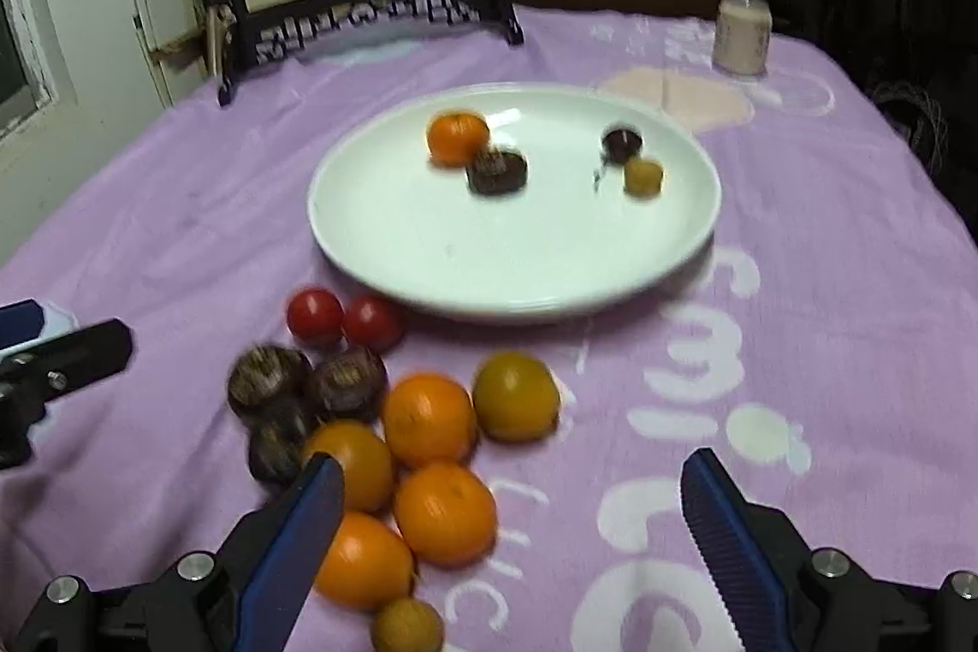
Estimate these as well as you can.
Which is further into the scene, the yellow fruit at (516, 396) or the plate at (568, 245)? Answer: The farther one is the plate.
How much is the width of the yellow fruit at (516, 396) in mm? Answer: Just about 36 mm.
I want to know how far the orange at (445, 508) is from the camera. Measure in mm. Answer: Somewhere near 175 mm.
